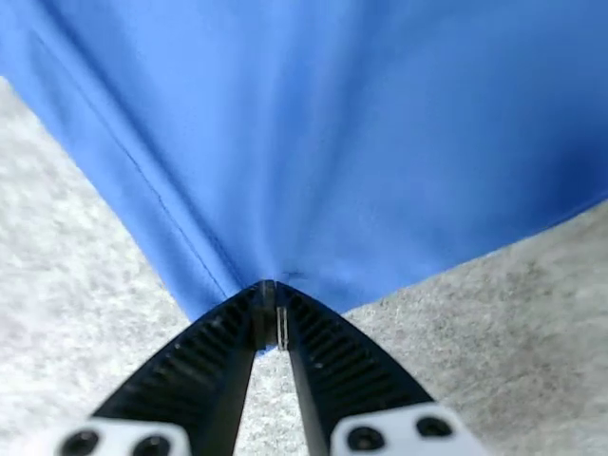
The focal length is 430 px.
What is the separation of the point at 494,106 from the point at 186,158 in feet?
0.279

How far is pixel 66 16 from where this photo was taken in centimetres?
10.6

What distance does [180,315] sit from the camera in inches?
5.87

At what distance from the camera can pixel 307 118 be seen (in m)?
0.117

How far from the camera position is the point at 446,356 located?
0.156 meters

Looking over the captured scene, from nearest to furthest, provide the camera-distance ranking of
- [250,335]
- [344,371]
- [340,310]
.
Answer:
[344,371] < [250,335] < [340,310]

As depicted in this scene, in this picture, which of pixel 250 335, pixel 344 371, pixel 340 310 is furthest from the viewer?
pixel 340 310

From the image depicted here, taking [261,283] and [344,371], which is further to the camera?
[261,283]

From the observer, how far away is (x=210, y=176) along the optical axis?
0.411 ft

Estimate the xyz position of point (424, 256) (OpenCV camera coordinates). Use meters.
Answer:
(0.041, 0.011, 0.137)

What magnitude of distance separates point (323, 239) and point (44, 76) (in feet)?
0.288

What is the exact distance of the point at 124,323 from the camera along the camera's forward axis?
151 mm

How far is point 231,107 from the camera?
11.6 centimetres

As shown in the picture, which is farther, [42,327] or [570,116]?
[42,327]

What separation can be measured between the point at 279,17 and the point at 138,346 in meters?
0.119

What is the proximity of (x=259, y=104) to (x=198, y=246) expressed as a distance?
0.049 m

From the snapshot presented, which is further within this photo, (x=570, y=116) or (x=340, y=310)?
(x=340, y=310)

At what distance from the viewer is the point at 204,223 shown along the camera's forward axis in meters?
0.132

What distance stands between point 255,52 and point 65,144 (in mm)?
60

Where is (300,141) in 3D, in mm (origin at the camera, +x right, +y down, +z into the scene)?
(2, -23, 120)

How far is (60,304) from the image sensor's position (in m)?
0.147

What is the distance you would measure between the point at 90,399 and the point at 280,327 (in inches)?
3.75

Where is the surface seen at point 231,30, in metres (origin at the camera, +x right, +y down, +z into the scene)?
(-0.015, -0.048, 0.108)
